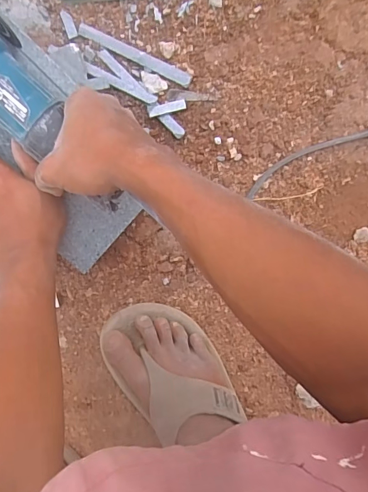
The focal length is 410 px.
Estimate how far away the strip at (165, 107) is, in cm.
48.7
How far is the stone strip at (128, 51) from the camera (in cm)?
48.8
